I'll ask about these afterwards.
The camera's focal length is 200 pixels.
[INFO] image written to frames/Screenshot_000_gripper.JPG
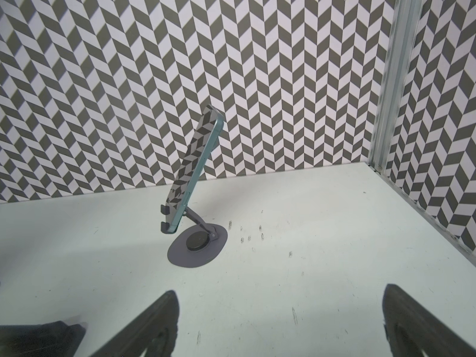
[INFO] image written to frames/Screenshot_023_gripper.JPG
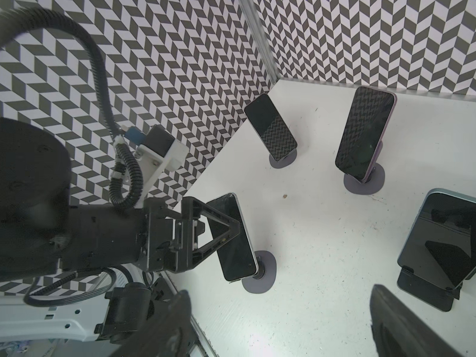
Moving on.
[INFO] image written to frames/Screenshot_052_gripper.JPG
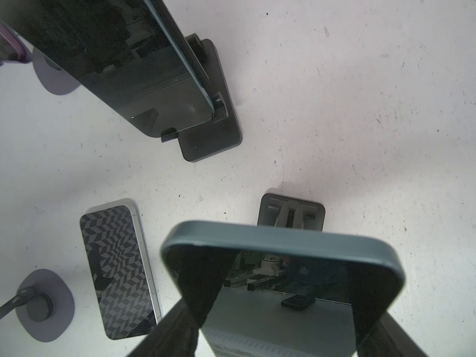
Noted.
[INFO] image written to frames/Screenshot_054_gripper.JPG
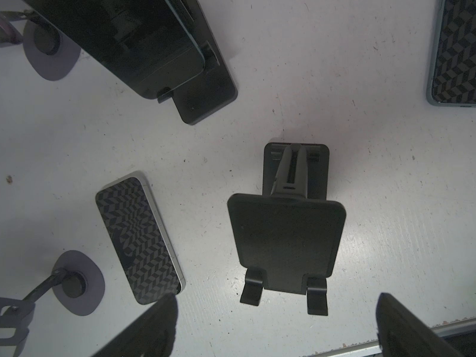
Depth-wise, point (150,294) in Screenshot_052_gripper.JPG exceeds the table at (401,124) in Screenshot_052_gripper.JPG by sixty-eight millimetres.
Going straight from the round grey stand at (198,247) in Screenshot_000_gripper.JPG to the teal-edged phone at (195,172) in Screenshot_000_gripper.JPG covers one hundred twenty-six millimetres.
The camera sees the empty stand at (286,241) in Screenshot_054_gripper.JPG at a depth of one hundred twenty-six millimetres.
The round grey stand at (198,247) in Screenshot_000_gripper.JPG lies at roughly three hundred millimetres from the camera.
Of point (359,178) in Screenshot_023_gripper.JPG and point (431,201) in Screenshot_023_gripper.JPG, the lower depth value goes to point (431,201) in Screenshot_023_gripper.JPG.
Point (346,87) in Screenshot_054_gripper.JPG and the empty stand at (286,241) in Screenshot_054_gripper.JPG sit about one hundred sixty-eight millimetres from each other.
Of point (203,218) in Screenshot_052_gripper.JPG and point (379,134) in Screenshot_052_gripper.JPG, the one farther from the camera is point (203,218) in Screenshot_052_gripper.JPG.
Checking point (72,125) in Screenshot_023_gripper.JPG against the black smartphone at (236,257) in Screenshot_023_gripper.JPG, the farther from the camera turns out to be point (72,125) in Screenshot_023_gripper.JPG.
